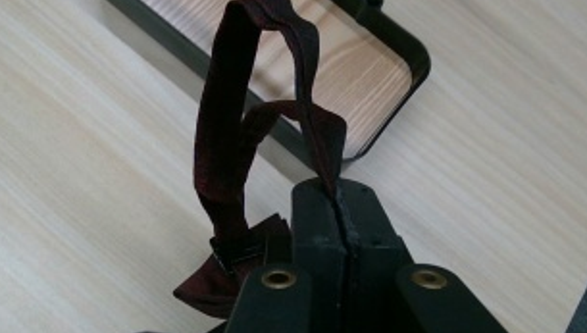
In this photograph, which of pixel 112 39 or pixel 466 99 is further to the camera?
pixel 466 99

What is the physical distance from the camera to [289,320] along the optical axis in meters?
0.06

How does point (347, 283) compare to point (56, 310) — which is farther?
point (56, 310)

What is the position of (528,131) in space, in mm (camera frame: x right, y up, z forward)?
(162, 24, 290)

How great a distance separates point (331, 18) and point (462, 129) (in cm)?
11.4

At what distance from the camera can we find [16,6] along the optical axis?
0.25m

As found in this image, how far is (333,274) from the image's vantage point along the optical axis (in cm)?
7.8

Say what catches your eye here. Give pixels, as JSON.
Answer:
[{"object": "neck strap", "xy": [233, 120]}]

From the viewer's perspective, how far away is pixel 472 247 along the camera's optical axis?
0.26 meters

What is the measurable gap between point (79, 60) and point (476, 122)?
254 mm

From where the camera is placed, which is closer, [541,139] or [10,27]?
[10,27]

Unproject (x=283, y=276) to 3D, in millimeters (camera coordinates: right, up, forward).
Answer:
(-2, -19, 73)

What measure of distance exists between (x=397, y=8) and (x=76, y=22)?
212 millimetres

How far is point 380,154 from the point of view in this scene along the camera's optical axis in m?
0.26

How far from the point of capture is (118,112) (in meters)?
0.24

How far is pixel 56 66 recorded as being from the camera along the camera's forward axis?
0.24 meters

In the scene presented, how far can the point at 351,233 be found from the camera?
8.2 cm

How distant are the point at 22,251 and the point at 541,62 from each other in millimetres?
358
